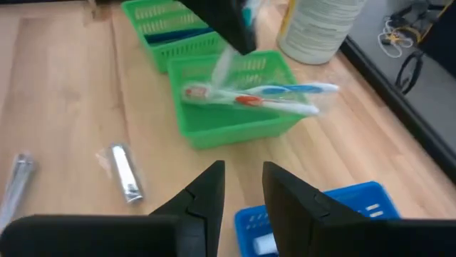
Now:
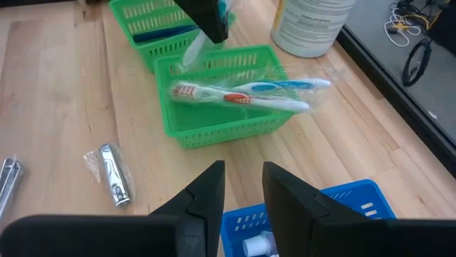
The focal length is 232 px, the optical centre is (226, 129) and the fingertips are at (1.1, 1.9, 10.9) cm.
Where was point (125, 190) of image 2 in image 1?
[138, 187]
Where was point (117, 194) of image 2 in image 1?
[130, 191]
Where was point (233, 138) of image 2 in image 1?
[244, 139]
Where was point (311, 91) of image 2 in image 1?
[319, 95]
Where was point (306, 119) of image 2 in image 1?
[311, 123]
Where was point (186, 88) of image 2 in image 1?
[198, 89]
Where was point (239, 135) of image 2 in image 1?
[250, 137]
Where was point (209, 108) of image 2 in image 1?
[220, 109]
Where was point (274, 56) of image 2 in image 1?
[283, 61]
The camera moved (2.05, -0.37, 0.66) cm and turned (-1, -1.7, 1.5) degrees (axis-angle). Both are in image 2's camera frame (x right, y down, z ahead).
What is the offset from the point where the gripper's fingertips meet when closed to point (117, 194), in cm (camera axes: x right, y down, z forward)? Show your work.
Match in image 1: (130, 191)
Lens distortion: small
Corrected for the turn = (130, 191) rotated by (1, 1.7, -1.5) degrees = (140, 188)
Parallax in x = 140 - 117 = 23 px
Pixels from centre = 140 - 226 = -86 px
Depth = (focal length * move right - pixels from centre * move ahead) / parallax = (232 * 2.05 - (-86) * 0.66) / 23 = (475.6 - (-56.76)) / 23 = 532.36 / 23 = 23.1 cm
Right of the camera = (x - centre x) * depth / focal length = (117 - 226) * 23.1 / 232 = -10.9 cm
Down from the camera = (y - centre y) * depth / focal length = (194 - 129) * 23.1 / 232 = 6.5 cm
Offset = (right, down, depth) - fingertips = (-10.9, 6.5, 23.1) - (1.1, 1.9, 10.9) = (-12.0, 4.6, 12.2) cm
Would closing now pinch that exact spot? no
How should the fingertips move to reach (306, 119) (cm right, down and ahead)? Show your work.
Match in image 1: (311, 123)
Lens distortion: small
Corrected for the turn = (311, 123) rotated by (1, 1.7, -1.5) degrees = (319, 117)
Parallax in x = 319 - 306 = 13 px
Pixels from centre = 319 - 226 = 93 px
Depth = (focal length * move right - pixels from centre * move ahead) / parallax = (232 * 2.05 - 93 * 0.66) / 13 = (475.6 - 61.38) / 13 = 414.22 / 13 = 31.9 cm
Right of the camera = (x - centre x) * depth / focal length = (306 - 226) * 31.9 / 232 = 11.0 cm
Down from the camera = (y - centre y) * depth / focal length = (119 - 129) * 31.9 / 232 = -1.4 cm
Offset = (right, down, depth) - fingertips = (11.0, -1.4, 31.9) - (1.1, 1.9, 10.9) = (9.9, -3.3, 21.0) cm
Would closing now pinch that exact spot? no
